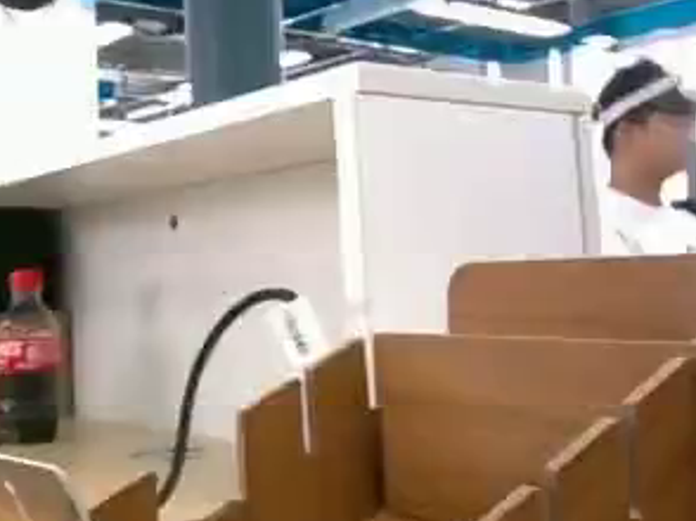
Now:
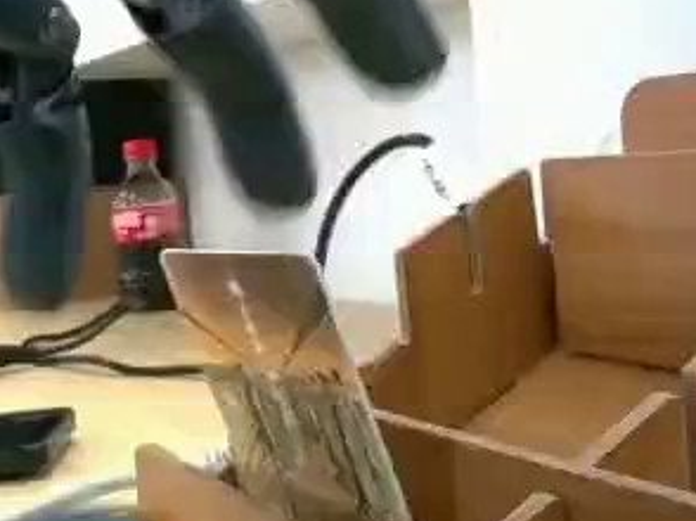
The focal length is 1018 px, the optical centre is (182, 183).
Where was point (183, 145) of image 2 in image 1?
[72, 273]
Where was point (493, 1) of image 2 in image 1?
[358, 165]
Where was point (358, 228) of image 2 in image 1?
[229, 369]
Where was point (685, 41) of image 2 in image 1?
[529, 211]
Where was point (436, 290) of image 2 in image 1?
[271, 450]
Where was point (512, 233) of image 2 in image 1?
[344, 399]
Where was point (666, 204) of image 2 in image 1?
[473, 383]
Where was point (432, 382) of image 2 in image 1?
out of view
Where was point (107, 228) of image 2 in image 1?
out of view
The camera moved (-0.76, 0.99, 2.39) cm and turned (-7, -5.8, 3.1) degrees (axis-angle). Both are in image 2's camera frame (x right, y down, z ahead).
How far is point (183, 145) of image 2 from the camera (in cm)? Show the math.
In image 1: (72, 273)
Lens distortion: small
With the camera's turn undone = (72, 273) rotated by (7, 5.8, -3.1) degrees = (177, 151)
Parallax in x = 177 − 183 = -6 px, too small to triangulate
Estimated depth ≈ 108.1 cm
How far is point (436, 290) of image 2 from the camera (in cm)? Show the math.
In image 1: (271, 450)
Lens distortion: small
With the camera's turn undone = (271, 450) rotated by (7, 5.8, -3.1) degrees = (384, 316)
Parallax in x = 384 − 436 = -52 px
Pixels from centre = 384 − 182 = 202 px
Depth = (focal length × move right − pixels from centre × move ahead) ÷ parallax = (1018 × (-0.76) − 202 × 2.39) ÷ (-52) = (-773.68 − 482.78) ÷ (-52) = -1256.46 ÷ (-52) = 24.2 cm
